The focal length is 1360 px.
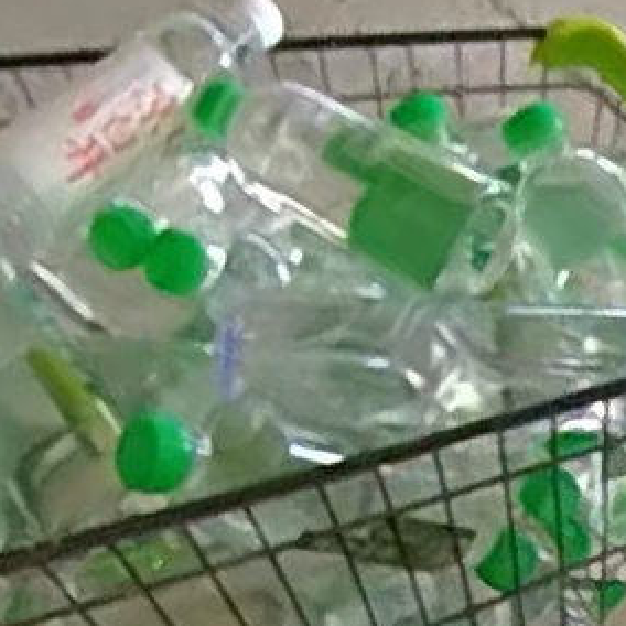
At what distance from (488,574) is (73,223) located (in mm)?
286

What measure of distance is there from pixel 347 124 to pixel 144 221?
11.4 centimetres

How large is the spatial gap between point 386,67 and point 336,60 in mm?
31

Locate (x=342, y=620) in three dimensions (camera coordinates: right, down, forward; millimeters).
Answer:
(16, 171, 747)

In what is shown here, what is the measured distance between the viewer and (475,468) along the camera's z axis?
652 millimetres

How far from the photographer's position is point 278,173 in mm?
822

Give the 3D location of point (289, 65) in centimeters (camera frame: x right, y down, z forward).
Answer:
(-1.3, -14.5, 82.1)

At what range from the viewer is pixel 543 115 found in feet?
2.394

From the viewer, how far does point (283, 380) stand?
0.657 meters

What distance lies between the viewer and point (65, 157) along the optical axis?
2.297 ft

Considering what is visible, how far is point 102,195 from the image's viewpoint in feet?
2.422

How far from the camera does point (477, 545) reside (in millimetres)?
661

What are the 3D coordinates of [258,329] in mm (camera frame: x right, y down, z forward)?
(-26, 8, 652)

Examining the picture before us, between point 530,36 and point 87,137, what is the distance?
30.3cm

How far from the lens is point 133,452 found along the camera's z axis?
22.23 inches

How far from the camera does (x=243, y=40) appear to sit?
2.570 ft

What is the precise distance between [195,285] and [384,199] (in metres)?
0.105

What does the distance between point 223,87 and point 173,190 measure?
3.00 inches
